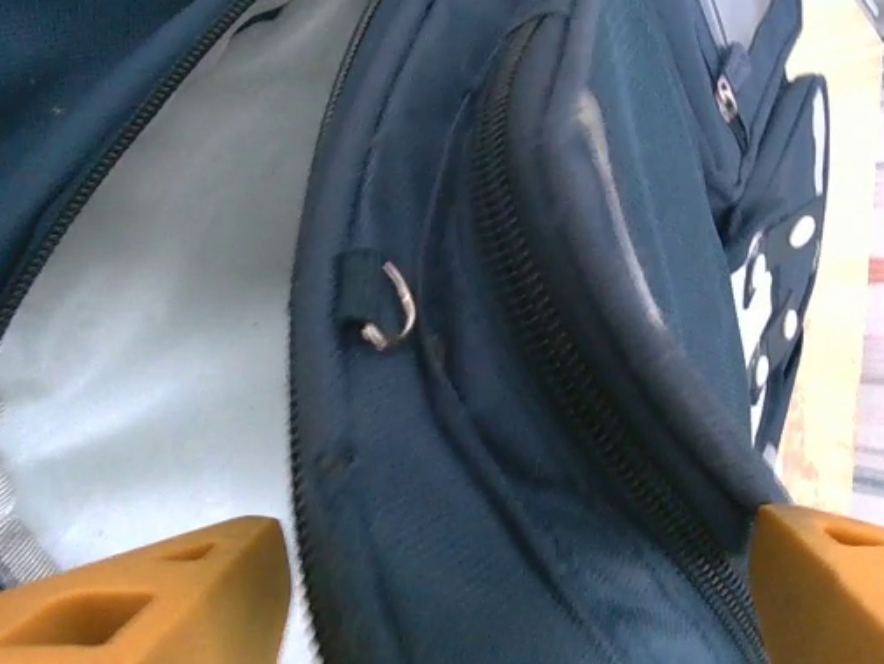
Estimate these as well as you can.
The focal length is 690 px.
The gap from the gripper tips to the backpack at (x=533, y=400) is around 0.8 inches.
